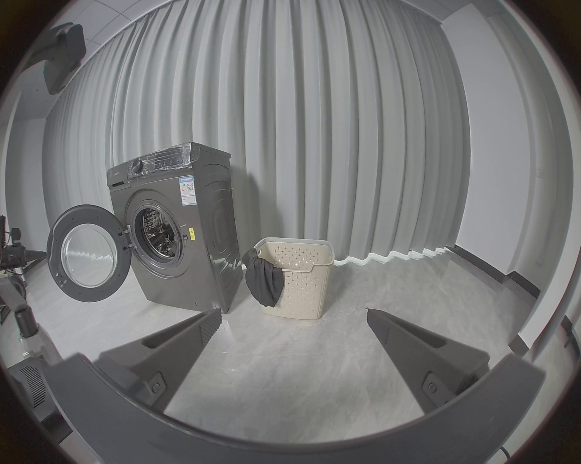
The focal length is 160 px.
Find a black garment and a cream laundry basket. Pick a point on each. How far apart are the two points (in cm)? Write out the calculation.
Black garment: at (264, 281), depth ≈ 63.8 cm
Cream laundry basket: at (303, 278), depth ≈ 66.6 cm
Difference in the image plane ≈ 16.6 cm
Depth difference = 66.6 − 63.8 = 2.8 cm
Straight-line distance = √(difference in the image plane² + depth difference²) = √(16.6² + 2.8²) = 16.8 cm
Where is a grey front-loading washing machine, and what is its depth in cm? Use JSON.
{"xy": [182, 230], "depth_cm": 59.4}
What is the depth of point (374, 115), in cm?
87.0
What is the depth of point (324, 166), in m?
1.004
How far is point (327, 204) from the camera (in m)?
1.125
